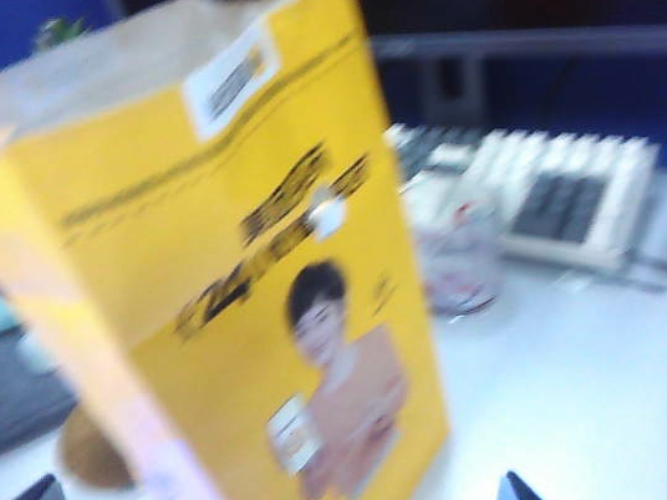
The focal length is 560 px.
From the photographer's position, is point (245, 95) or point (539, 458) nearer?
point (245, 95)

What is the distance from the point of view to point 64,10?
0.759 m

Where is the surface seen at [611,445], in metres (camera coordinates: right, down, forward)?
(0.167, 0.118, 0.339)

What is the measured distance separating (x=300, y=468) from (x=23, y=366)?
344 mm

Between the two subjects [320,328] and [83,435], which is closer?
[320,328]

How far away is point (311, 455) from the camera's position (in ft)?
0.804

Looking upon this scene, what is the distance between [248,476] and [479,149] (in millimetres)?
417

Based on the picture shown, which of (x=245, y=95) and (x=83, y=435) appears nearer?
(x=245, y=95)

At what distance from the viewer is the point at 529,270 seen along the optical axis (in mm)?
478

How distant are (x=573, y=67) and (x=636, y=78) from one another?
0.181 feet

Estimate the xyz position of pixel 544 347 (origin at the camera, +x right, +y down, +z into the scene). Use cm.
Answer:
(15.3, 7.1, 40.9)

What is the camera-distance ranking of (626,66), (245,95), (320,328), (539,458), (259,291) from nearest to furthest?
(245,95) < (259,291) < (320,328) < (539,458) < (626,66)

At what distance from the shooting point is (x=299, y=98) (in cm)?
20.2

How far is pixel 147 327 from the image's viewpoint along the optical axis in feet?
0.563

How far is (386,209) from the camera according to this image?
259 millimetres

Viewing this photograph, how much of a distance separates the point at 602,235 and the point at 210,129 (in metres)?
0.361

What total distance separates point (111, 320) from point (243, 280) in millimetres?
47

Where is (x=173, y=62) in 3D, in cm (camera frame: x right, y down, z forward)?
(-4.9, -5.8, 17.7)

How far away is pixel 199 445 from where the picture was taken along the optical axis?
0.198 metres

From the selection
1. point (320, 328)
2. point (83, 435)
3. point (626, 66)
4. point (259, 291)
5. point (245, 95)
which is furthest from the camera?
point (626, 66)

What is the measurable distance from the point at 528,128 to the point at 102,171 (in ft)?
1.693

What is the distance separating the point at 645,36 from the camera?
0.370 m

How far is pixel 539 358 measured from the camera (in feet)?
1.318
